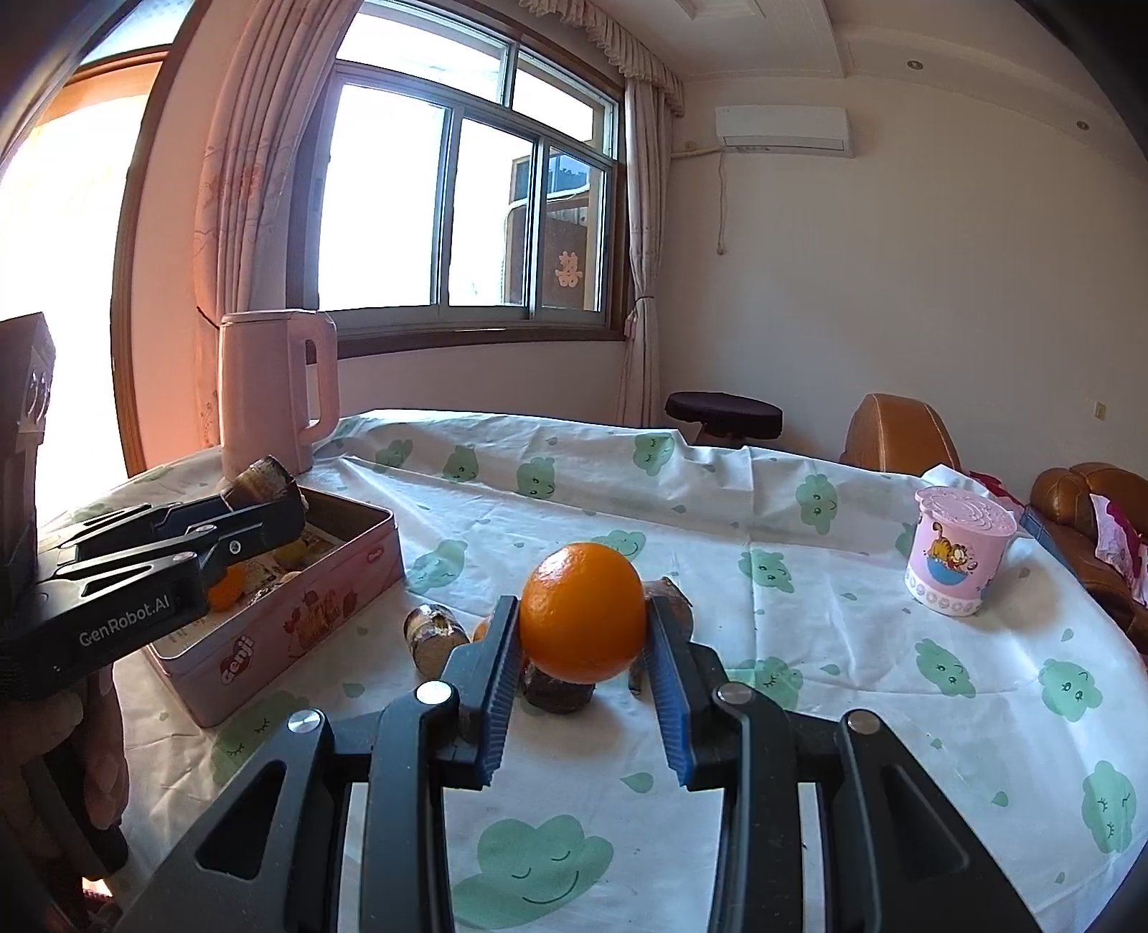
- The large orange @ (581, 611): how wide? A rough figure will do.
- Around 33 millimeters, I'd say.
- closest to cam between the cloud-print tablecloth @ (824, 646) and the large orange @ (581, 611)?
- That would be the large orange.
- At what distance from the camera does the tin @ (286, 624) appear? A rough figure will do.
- It's 202 millimeters away.
